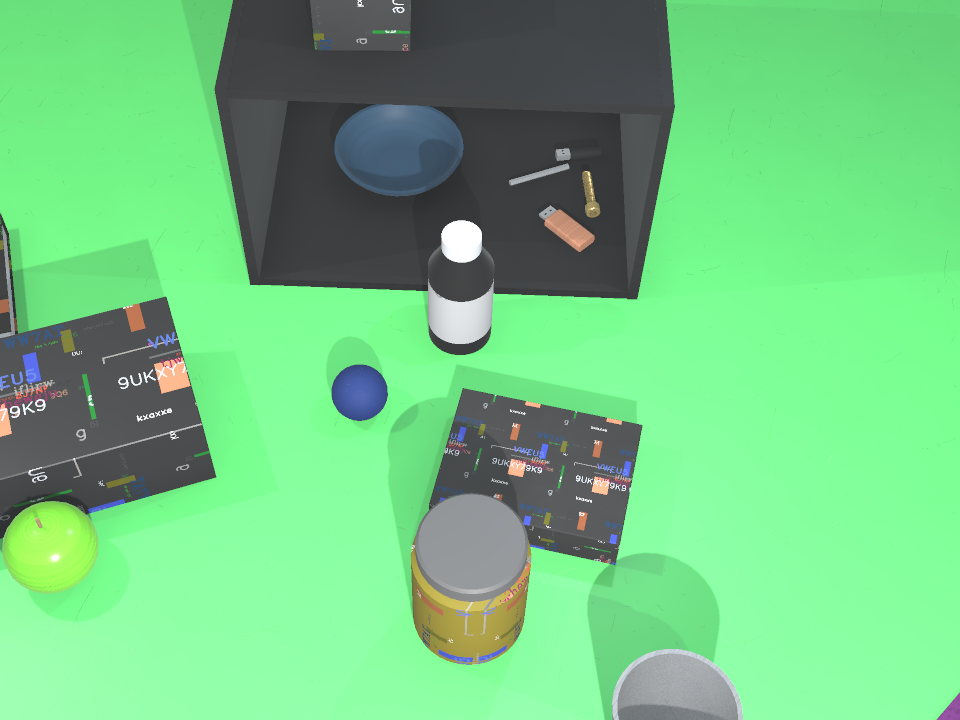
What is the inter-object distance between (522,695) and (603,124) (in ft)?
1.779

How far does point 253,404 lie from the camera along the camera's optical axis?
1.023 metres

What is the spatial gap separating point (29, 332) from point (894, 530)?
649mm

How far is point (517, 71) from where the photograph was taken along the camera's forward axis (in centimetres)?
93.6

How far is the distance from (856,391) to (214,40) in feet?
2.222

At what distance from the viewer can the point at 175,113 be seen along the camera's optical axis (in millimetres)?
1206

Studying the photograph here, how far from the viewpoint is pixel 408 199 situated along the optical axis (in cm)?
114.1

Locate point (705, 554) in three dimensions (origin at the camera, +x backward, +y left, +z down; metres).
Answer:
(-0.958, -0.163, 0.140)

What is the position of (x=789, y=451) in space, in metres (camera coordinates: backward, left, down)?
(-1.011, -0.236, 0.070)

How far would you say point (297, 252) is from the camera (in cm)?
110.3

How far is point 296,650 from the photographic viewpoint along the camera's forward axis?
907 millimetres

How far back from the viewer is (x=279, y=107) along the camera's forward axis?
1159 mm

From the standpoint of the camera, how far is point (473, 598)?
2.695 feet

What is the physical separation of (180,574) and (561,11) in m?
0.491

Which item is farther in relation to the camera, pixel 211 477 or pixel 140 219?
pixel 140 219

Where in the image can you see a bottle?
(460, 290)

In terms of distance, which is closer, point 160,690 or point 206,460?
point 160,690

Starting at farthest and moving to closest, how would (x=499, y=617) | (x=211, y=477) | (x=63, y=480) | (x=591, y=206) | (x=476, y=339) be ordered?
(x=591, y=206)
(x=476, y=339)
(x=211, y=477)
(x=63, y=480)
(x=499, y=617)
